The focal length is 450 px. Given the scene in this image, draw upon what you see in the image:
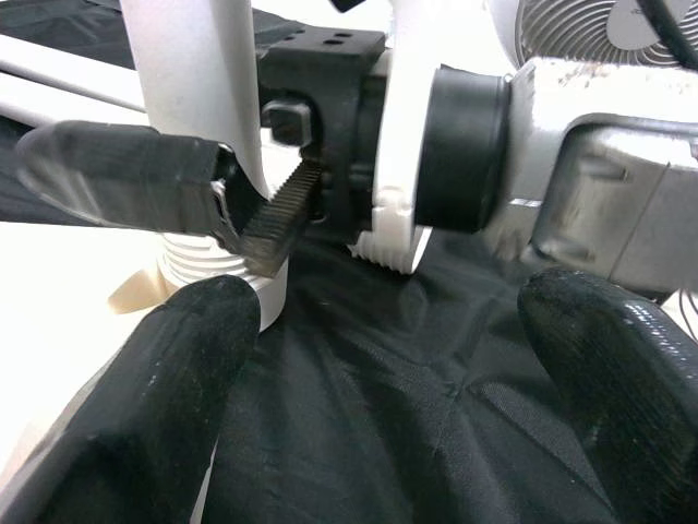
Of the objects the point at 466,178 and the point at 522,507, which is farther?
the point at 522,507

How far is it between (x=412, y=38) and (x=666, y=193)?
2.45 inches

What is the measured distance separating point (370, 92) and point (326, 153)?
1.9 centimetres

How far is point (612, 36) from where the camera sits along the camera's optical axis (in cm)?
36.9

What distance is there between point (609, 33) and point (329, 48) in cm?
36.3

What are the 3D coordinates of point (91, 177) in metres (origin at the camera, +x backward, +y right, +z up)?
(-0.105, -0.060, 0.020)

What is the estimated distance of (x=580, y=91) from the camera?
0.094 metres

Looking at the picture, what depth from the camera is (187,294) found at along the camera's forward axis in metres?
0.080

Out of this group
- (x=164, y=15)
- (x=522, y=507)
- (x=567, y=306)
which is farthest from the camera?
(x=522, y=507)

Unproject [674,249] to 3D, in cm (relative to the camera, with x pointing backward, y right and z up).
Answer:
(-9.8, 7.2, 0.3)

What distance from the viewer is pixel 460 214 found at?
0.116 m

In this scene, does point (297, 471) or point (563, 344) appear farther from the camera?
point (297, 471)

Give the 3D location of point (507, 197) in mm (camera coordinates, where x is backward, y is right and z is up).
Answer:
(-108, 39, 16)

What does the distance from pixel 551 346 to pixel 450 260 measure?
0.191 meters

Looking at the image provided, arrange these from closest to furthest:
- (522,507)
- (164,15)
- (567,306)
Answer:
(567,306)
(164,15)
(522,507)

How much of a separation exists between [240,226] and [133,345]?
0.050m

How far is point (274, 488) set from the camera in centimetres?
18.2

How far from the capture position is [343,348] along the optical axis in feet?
0.748

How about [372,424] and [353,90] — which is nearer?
[353,90]

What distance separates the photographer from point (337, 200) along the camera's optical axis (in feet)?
0.405

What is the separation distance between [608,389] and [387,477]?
0.140 meters

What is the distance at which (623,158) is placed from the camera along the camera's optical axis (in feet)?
0.297

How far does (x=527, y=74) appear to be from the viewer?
0.335ft
